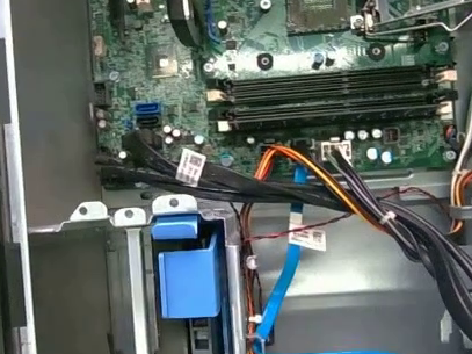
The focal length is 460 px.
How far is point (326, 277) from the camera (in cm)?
33.3
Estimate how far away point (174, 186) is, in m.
0.26
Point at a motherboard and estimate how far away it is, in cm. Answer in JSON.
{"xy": [239, 41], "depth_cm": 31.7}
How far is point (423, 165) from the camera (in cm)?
31.1
